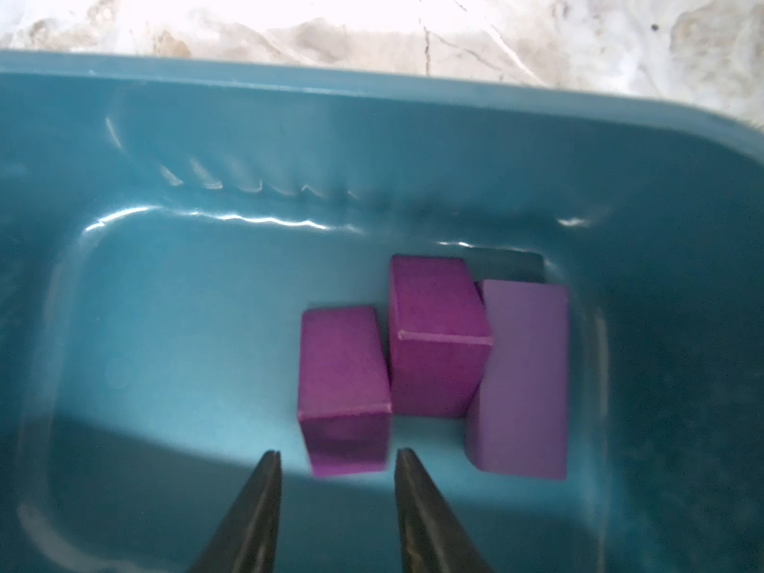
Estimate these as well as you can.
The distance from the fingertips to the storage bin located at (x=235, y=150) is 0.10 m.
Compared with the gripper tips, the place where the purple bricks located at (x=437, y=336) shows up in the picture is higher.
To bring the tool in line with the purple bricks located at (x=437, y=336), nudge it right.
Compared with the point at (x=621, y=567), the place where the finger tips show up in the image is higher.
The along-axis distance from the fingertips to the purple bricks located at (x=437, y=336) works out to 0.02 m.
